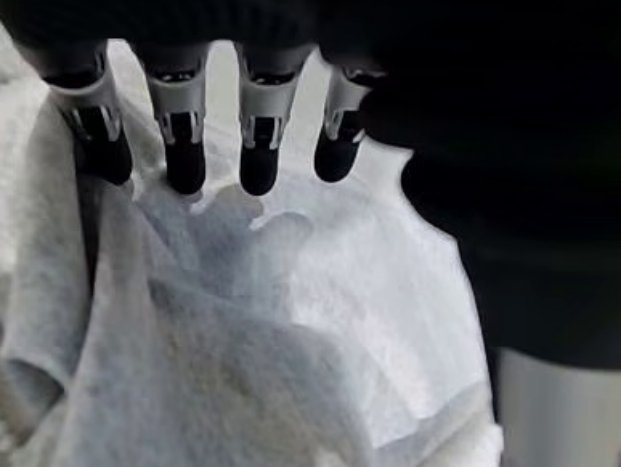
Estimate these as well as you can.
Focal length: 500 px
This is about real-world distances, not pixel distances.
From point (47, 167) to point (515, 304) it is twelve centimetres.
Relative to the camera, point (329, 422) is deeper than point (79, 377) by four centimetres.
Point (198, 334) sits fourteen centimetres from the camera.
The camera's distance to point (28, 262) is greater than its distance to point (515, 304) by four centimetres.
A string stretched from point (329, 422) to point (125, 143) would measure ten centimetres.
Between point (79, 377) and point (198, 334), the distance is four centimetres.
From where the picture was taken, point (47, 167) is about thirteen centimetres away.
